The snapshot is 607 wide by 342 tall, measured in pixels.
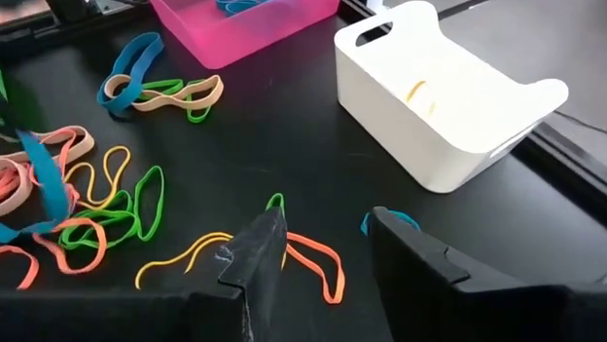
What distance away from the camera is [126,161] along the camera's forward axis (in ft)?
1.121

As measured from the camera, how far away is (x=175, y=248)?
28.8 centimetres

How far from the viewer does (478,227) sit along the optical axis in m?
0.295

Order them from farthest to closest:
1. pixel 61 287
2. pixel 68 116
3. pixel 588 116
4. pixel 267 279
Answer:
1. pixel 588 116
2. pixel 68 116
3. pixel 61 287
4. pixel 267 279

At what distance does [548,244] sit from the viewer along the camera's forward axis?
0.934 ft

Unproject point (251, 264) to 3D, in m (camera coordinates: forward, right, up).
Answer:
(0.066, -0.011, -0.019)

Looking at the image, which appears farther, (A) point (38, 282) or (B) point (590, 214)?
(B) point (590, 214)

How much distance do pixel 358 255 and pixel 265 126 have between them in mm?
181

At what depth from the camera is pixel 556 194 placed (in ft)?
1.027

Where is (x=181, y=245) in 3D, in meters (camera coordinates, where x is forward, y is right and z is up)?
(0.290, -0.112, -0.068)

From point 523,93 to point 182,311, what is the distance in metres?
0.370

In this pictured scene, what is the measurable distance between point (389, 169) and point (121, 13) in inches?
18.55

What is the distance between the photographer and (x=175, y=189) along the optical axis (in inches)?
12.73

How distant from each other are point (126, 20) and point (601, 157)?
177.2cm

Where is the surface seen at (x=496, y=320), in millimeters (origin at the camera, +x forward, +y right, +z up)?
(47, 29, -22)

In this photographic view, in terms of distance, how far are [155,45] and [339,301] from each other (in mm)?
414

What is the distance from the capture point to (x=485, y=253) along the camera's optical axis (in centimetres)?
28.1

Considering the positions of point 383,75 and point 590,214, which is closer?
point 590,214

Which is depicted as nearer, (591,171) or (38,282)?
(38,282)

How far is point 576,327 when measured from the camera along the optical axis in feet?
0.119

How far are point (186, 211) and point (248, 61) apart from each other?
233 millimetres

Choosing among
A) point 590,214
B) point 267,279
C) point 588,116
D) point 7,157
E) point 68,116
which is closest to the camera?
point 267,279

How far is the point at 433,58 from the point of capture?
1.226 ft
